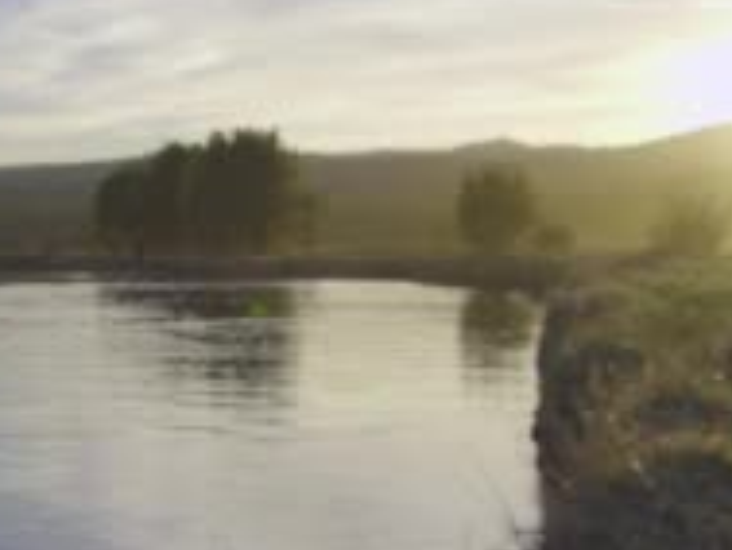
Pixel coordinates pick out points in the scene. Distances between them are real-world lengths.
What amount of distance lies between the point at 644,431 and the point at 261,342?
39118mm

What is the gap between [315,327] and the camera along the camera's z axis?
67.3 metres

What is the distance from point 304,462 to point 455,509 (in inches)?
196

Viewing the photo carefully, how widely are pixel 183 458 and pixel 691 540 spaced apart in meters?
17.1

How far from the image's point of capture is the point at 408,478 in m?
27.6

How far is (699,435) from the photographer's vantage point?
1757 cm

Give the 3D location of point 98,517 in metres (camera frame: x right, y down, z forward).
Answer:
(-3.72, 3.39, 23.16)

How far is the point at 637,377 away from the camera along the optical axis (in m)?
25.8

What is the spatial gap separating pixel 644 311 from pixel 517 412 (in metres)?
5.22

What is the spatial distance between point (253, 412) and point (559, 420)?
11.4m

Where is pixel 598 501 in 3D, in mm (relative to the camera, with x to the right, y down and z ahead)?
(2025, 2022, 15376)

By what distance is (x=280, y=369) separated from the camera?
47.3 m

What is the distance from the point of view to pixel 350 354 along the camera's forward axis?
53.6 metres

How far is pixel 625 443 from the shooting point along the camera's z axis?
18155 millimetres

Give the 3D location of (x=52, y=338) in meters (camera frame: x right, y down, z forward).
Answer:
(-11.06, 2.24, 58.63)

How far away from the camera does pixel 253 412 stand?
36632 millimetres

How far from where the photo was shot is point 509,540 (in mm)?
21701

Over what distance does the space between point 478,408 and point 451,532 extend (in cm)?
1611
